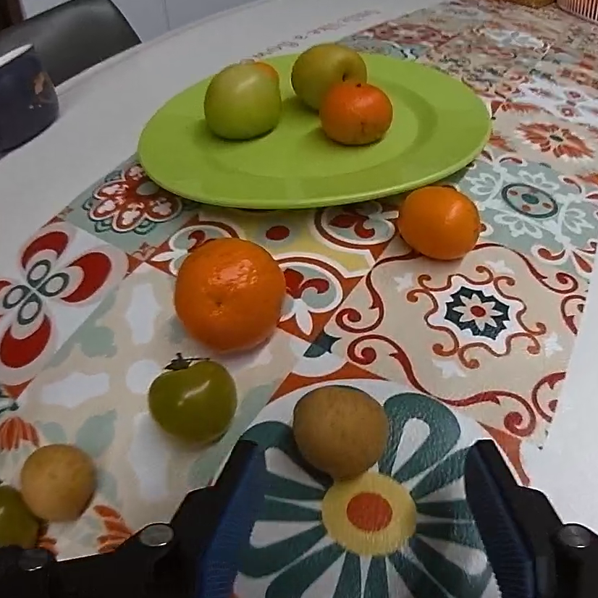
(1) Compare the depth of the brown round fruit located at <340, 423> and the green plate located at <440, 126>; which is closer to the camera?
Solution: The brown round fruit is closer to the camera.
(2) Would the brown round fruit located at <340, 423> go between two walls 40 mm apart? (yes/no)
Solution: yes
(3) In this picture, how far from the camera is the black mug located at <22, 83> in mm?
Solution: It's 262 mm away.
